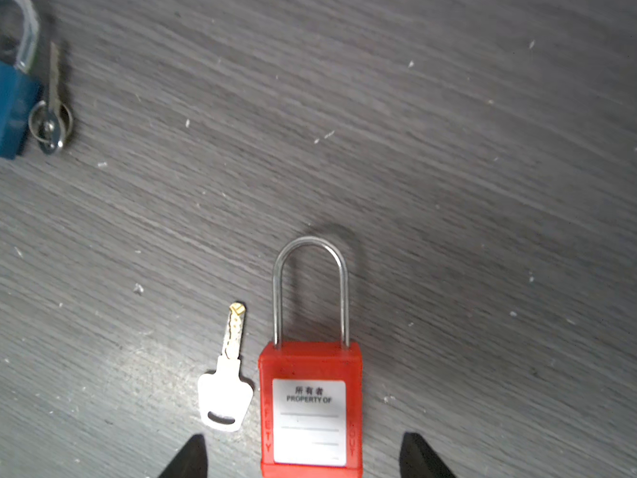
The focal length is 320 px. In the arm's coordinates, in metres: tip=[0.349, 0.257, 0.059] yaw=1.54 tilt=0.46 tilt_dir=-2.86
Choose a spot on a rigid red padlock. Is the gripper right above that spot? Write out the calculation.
Rigid red padlock: at (311, 413)
Going straight down, the gripper lands at: (314, 410)
Offset right in the picture ≈ -0.001 m
Offset up in the picture ≈ -0.001 m
Picture right, in the arm's axes = (cos(yaw), sin(yaw)) = (cos(1.54), sin(1.54)) = (0.031, 1.000)
Picture up, in the arm's axes = (-sin(yaw), cos(yaw)) = (-1.000, 0.031)
Move = offset right × picture right + offset up × picture up = -0.001 × (0.031, 1.000) + (-0.001) × (-1.000, 0.031) = (0.001, -0.001) m
Target = tip + move = (0.349, 0.257) + (0.001, -0.001) = (0.350, 0.256) m
Distance to move = √(0.001² + (-0.001)²) = 0.001 m
Lined up (within 0.02 m)? 0.001 < 0.02, so yes
